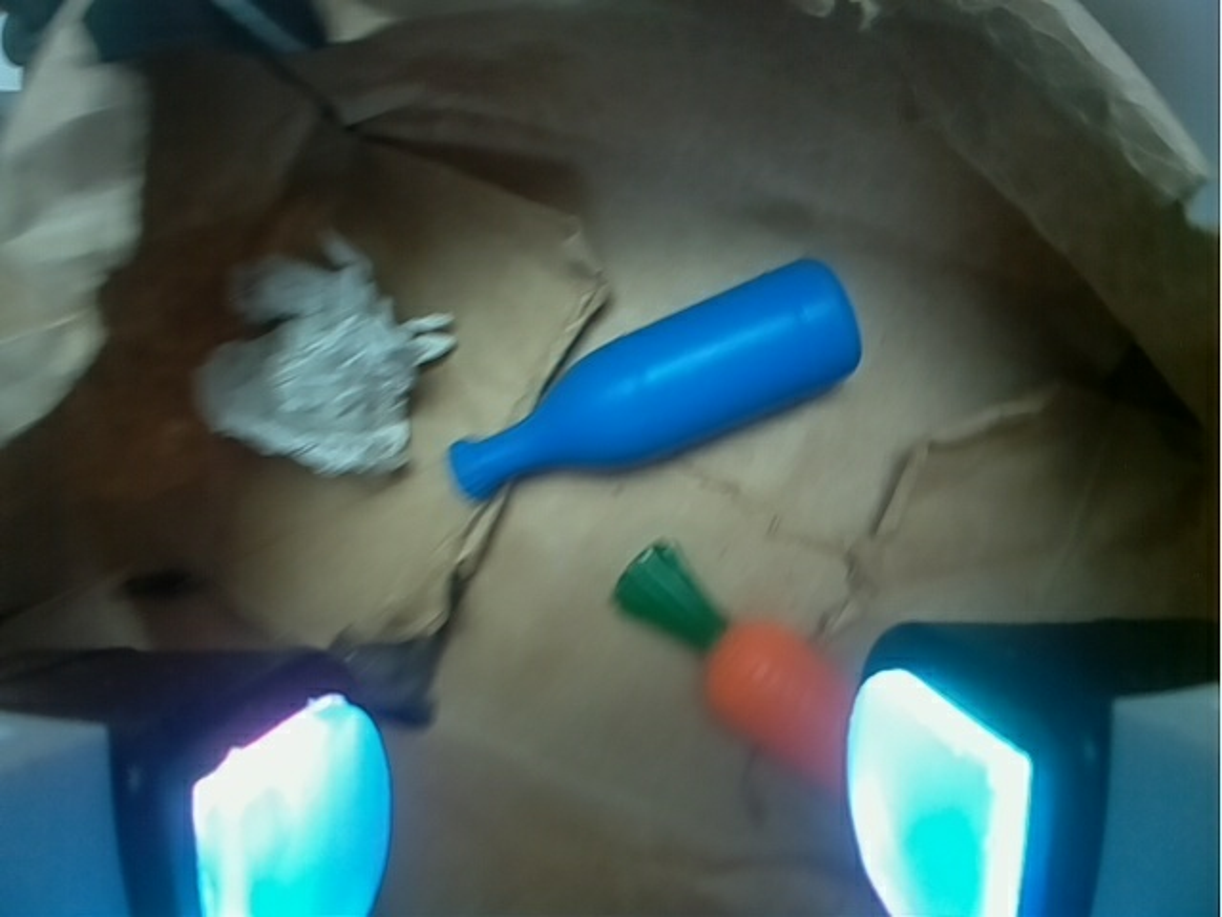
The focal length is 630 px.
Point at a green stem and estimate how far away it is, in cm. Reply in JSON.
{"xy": [667, 595], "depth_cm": 17.3}
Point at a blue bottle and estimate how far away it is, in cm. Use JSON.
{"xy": [669, 383], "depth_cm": 15.7}
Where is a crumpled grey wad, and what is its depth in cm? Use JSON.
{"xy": [316, 373], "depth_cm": 16.1}
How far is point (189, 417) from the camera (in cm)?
18.9
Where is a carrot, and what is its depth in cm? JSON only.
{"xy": [770, 692], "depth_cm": 16.0}
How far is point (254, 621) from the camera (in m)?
0.20
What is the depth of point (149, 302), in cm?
16.5
